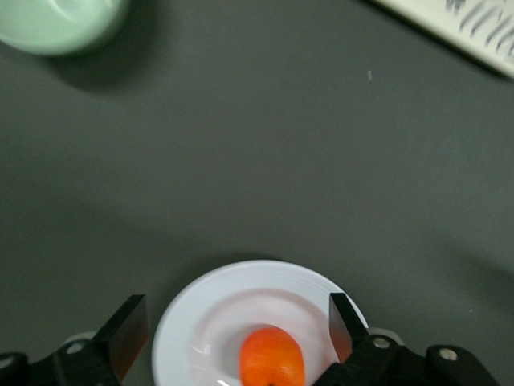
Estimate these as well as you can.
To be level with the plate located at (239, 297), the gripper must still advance 0.14 meters.
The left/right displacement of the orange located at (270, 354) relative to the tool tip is 0.02 meters to the right.
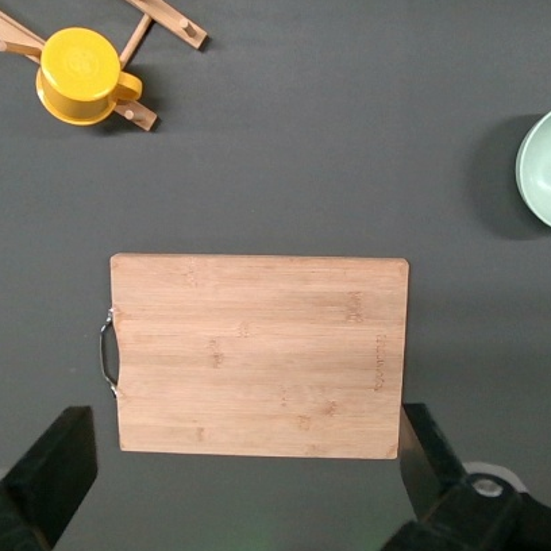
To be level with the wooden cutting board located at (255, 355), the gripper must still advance 0.42 meters.
